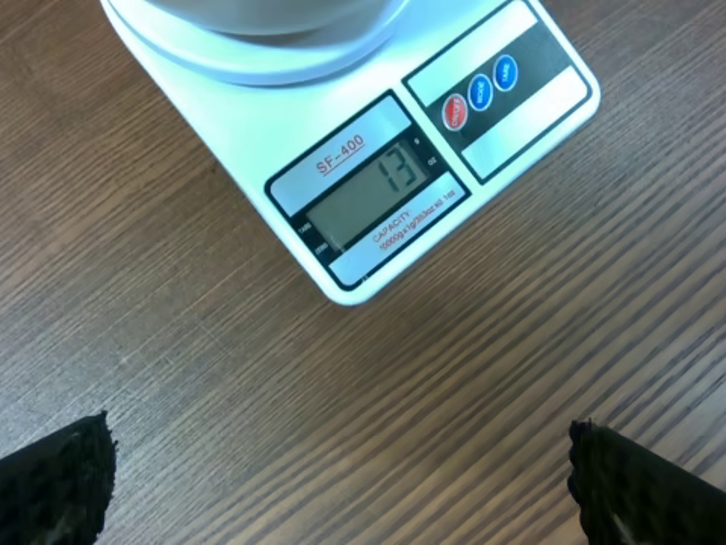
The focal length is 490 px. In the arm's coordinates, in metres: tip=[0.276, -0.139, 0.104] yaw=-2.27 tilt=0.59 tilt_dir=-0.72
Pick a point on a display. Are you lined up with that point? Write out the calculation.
Display: pixel (390, 176)
Where the gripper would land: (346, 388)
Gap right in the picture: about 0.017 m
Gap up in the picture: about 0.087 m
Picture right, in the arm's axes = (cos(yaw), sin(yaw)) = (cos(-2.27), sin(-2.27)) = (-0.644, -0.765)
Picture up, in the arm's axes = (-sin(yaw), cos(yaw)) = (0.765, -0.644)
Move = gap right * picture right + gap up * picture up = 0.017 * (-0.644, -0.765) + 0.087 * (0.765, -0.644) = (0.056, -0.069) m
Target = tip + move = (0.276, -0.139) + (0.056, -0.069) = (0.332, -0.208) m
Length of the move = sqrt(0.056^2 + (-0.069)^2) = 0.089 m
Lined up (within 0.02 m)? 0.089 >= 0.02, so no
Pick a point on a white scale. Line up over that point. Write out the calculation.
White scale: pixel (368, 150)
Where the gripper would land: (346, 388)
Gap right in the picture: about 0.007 m
Gap up in the picture: about 0.097 m
Picture right, in the arm's axes = (cos(yaw), sin(yaw)) = (cos(-2.27), sin(-2.27)) = (-0.644, -0.765)
Picture up, in the arm's axes = (-sin(yaw), cos(yaw)) = (0.765, -0.644)
Move = gap right * picture right + gap up * picture up = 0.007 * (-0.644, -0.765) + 0.097 * (0.765, -0.644) = (0.070, -0.068) m
Target = tip + move = (0.276, -0.139) + (0.070, -0.068) = (0.346, -0.207) m
Length of the move = sqrt(0.070^2 + (-0.068)^2) = 0.098 m
Already lined up (within 0.02 m)? 0.098 >= 0.02, so no
